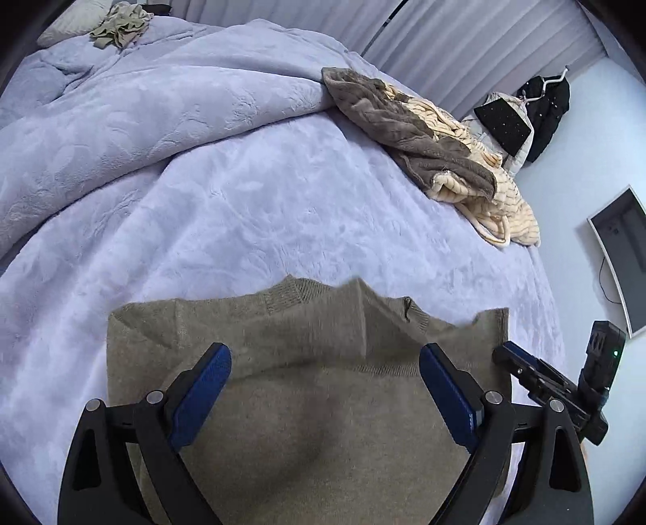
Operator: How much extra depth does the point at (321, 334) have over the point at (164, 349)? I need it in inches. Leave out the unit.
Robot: 1.9
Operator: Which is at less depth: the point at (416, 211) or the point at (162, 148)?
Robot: point at (162, 148)
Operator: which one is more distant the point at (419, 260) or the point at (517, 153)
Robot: point at (517, 153)
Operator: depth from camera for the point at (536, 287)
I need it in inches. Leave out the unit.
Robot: 20.3
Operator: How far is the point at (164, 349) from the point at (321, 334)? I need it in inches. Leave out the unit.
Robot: 4.5
